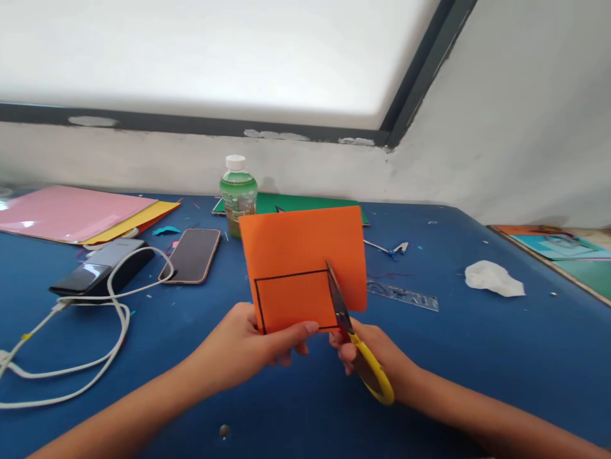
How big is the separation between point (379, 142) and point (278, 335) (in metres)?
0.605

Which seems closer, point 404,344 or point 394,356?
point 394,356

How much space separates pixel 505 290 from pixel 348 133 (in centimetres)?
55.7

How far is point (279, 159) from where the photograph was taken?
0.543 meters

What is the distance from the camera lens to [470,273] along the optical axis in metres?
0.442

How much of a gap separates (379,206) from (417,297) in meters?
0.393

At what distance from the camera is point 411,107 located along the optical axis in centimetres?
48.2

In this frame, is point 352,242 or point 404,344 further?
point 404,344

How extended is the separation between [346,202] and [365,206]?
0.229ft

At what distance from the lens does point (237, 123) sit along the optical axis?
461mm

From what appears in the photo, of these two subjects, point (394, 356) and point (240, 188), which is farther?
point (240, 188)

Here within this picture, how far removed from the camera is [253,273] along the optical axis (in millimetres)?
172

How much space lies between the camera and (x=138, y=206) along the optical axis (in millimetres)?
485

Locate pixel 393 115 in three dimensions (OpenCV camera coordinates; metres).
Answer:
(0.209, -0.365, 0.510)

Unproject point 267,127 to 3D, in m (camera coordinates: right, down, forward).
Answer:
(-0.091, -0.321, 0.474)

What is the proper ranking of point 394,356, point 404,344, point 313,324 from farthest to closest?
point 404,344, point 394,356, point 313,324

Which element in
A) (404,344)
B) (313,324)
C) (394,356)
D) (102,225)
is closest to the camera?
(313,324)

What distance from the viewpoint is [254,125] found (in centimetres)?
46.9

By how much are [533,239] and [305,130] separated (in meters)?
1.080

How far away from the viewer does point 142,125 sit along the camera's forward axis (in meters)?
0.438

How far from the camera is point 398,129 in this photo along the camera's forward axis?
522 mm

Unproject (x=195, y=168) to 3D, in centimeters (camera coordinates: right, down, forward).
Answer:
(-29.5, -21.7, 51.6)

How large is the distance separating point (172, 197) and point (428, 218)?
751 mm
